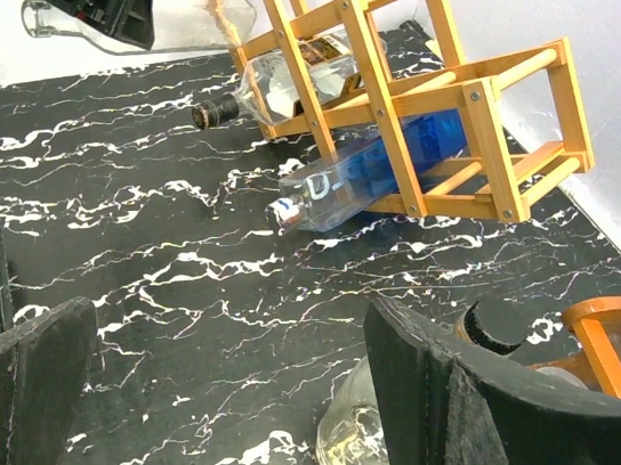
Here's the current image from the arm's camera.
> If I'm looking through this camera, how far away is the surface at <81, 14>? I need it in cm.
38.1cm
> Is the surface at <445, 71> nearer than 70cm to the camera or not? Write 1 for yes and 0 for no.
1
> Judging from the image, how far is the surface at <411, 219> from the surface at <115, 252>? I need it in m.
0.356m
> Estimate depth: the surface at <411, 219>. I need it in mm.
632mm
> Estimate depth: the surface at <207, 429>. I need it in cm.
43.1cm
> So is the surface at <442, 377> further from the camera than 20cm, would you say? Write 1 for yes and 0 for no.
0
